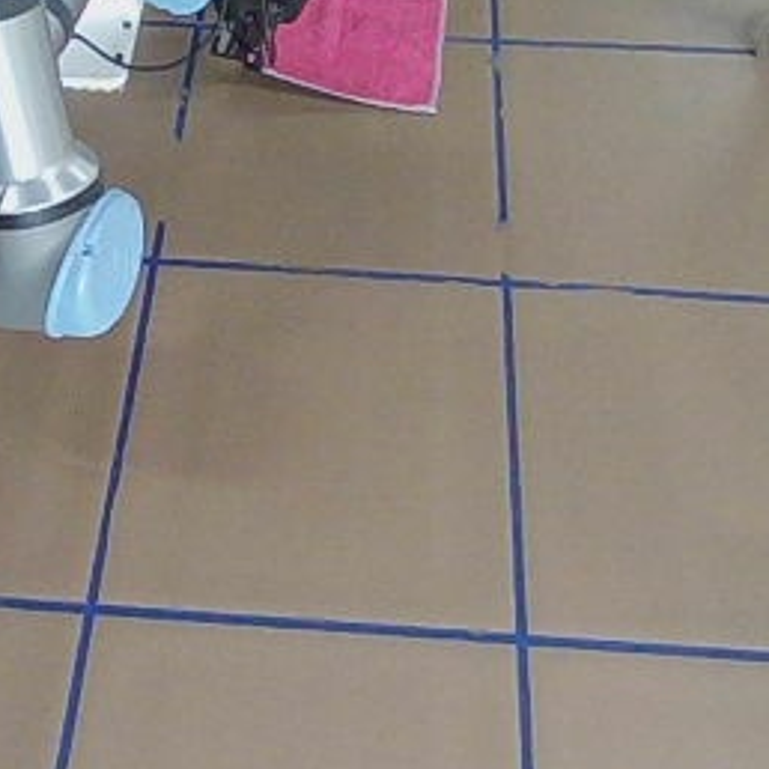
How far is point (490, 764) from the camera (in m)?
0.944
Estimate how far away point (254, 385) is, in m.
1.162
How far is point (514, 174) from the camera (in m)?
1.334
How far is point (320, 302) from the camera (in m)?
1.222
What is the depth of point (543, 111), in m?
1.394
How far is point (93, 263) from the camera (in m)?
0.809
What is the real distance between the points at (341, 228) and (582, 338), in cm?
30.1
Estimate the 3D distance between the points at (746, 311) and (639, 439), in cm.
21.7
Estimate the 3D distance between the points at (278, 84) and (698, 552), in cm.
74.9
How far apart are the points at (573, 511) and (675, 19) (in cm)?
76.3
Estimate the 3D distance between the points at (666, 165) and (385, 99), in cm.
35.3
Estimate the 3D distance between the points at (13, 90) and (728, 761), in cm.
80.6
